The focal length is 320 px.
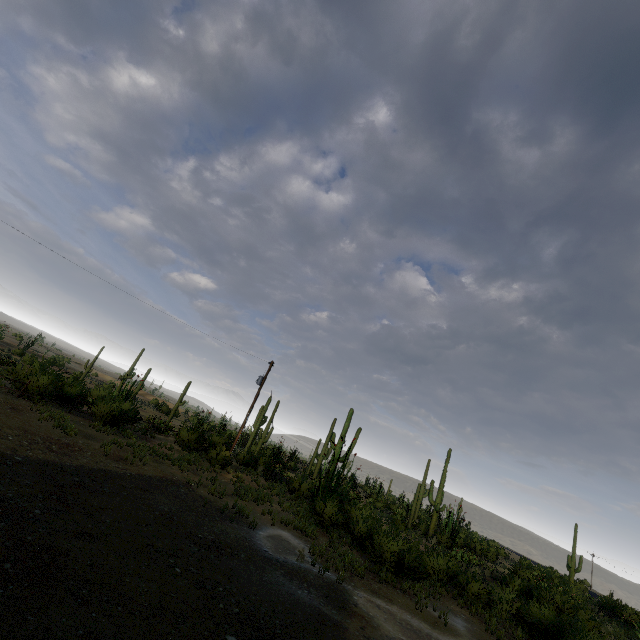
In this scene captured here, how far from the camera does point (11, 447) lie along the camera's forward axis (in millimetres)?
9375

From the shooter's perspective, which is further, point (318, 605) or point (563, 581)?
point (563, 581)

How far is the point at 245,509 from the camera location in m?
13.1

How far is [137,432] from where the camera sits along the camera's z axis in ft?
70.3

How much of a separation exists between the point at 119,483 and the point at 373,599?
910cm

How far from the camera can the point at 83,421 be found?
674 inches

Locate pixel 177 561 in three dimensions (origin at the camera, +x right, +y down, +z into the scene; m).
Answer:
(-3.13, 5.30, 7.02)

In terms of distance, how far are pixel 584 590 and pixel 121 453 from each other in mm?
66113

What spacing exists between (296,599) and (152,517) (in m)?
4.37

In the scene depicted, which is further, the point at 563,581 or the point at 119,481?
the point at 563,581

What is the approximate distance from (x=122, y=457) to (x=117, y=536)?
8.39 meters

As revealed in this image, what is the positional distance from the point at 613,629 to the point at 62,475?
35.8 meters

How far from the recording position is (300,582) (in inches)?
355

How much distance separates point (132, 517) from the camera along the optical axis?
821 centimetres

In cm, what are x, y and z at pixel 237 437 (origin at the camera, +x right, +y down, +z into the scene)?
(-571, 814, 2216)

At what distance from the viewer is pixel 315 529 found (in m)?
16.4

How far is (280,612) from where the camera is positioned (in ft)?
22.6

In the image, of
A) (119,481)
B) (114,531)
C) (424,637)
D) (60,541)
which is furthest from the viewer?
(119,481)

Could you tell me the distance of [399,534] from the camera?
14.6 metres

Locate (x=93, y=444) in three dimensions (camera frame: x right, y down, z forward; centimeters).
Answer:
(-982, 540, 1388)

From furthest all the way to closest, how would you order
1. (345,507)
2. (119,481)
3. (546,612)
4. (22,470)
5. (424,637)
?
(345,507)
(546,612)
(119,481)
(424,637)
(22,470)

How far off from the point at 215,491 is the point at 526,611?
15606 mm

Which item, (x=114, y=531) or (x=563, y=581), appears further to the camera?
(x=563, y=581)
